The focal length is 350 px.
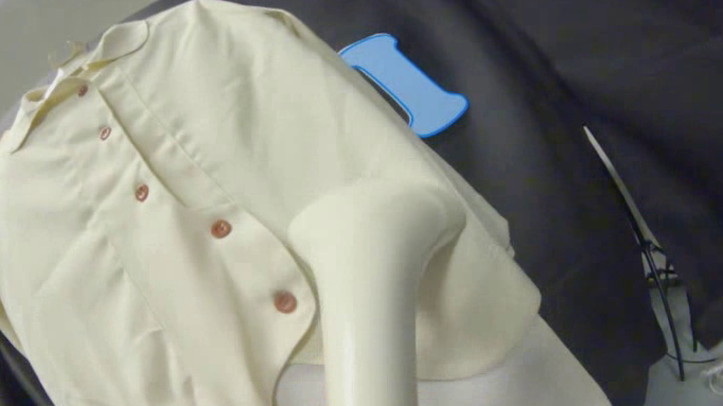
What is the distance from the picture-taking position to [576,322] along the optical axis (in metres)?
0.57

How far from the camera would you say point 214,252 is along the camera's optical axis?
0.22m

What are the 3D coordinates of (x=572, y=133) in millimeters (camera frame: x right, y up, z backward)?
(466, 206, -672)

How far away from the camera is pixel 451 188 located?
0.23m

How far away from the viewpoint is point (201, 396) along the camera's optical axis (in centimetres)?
17.8

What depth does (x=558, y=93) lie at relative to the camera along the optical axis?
2.241ft

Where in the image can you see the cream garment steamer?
(370,339)

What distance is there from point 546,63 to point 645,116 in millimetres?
274

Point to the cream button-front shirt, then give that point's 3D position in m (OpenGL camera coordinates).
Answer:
[158,223], at (-0.147, -0.010, -0.222)

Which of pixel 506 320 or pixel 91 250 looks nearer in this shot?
pixel 506 320

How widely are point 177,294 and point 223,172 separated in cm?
10.5

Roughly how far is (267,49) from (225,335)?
0.28m

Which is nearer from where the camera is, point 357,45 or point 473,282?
point 473,282

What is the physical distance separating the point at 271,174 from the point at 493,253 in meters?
0.16

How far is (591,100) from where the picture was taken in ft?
2.09

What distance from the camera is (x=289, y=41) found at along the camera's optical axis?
28.8cm

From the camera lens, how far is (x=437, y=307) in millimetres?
197

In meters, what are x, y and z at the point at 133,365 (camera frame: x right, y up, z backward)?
(-0.169, -0.122, -0.185)

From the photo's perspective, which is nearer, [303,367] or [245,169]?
[303,367]
